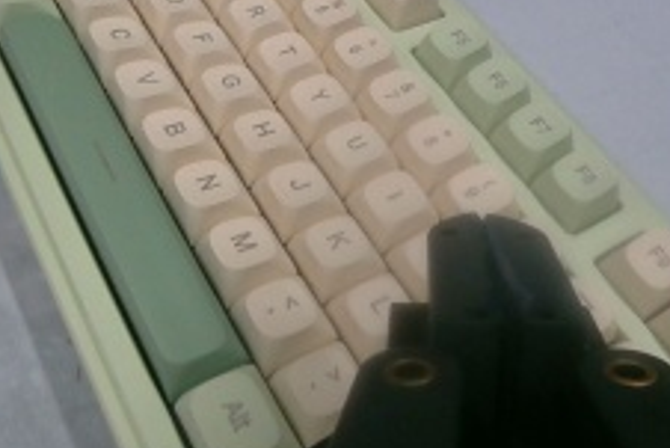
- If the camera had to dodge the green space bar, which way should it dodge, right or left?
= right
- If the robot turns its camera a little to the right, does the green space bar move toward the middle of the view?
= no
